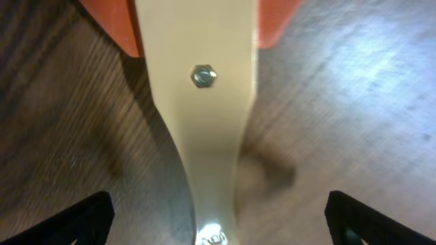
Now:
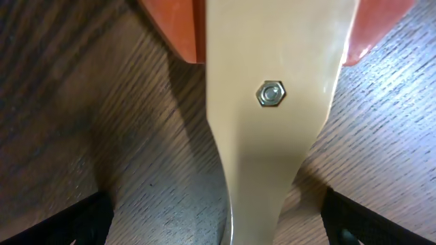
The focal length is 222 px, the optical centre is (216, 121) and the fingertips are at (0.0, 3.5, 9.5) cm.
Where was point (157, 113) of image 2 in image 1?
[118, 107]
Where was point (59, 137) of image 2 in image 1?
[32, 136]
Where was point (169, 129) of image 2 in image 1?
[131, 120]
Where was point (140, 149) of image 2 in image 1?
[108, 140]
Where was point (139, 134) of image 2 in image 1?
[105, 127]
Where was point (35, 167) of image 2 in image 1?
[12, 167]
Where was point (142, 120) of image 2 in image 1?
[105, 114]
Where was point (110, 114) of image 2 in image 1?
[76, 111]
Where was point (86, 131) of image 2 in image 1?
[56, 128]
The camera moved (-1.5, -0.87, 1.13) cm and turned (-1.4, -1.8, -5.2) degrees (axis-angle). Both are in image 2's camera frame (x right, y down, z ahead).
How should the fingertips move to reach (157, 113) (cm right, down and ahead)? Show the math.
In image 1: (118, 107)
Lens distortion: small
Without the rotation = (118, 107) rotated by (1.4, 1.8, 5.2) degrees = (128, 93)
Disparity in x = 128 - 157 = -29 px
Pixels from centre = 128 - 216 = -88 px
Depth = (focal length * move right - pixels from centre * move ahead) / disparity = (222 * (-1.5) - (-88) * 1.13) / (-29) = (-333 - (-99.44)) / (-29) = -233.56 / (-29) = 8.1 cm
Right of the camera = (x - centre x) * depth / focal length = (157 - 216) * 8.1 / 222 = -2.2 cm
Down from the camera = (y - centre y) * depth / focal length = (113 - 121) * 8.1 / 222 = -0.3 cm
Offset = (right, down, depth) - fingertips = (-2.2, -0.3, 8.1) - (0.0, 3.5, 9.5) = (-2.2, -3.8, -1.4) cm
Would the fingertips close on that exact spot? no
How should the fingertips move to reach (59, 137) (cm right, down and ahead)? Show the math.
In image 1: (32, 136)
Lens distortion: small
Without the rotation = (32, 136) rotated by (1.4, 1.8, 5.2) degrees = (43, 114)
Disparity in y = 114 - 137 = -23 px
Pixels from centre = 114 - 121 = -7 px
Depth = (focal length * move down - pixels from centre * move ahead) / disparity = (222 * (-0.87) - (-7) * 1.13) / (-23) = (-193.14 - (-7.91)) / (-23) = -185.23 / (-23) = 8.1 cm
Right of the camera = (x - centre x) * depth / focal length = (59 - 216) * 8.1 / 222 = -5.7 cm
Down from the camera = (y - centre y) * depth / focal length = (137 - 121) * 8.1 / 222 = 0.6 cm
Offset = (right, down, depth) - fingertips = (-5.7, 0.6, 8.1) - (0.0, 3.5, 9.5) = (-5.7, -2.9, -1.4) cm
Would the fingertips close on that exact spot? no
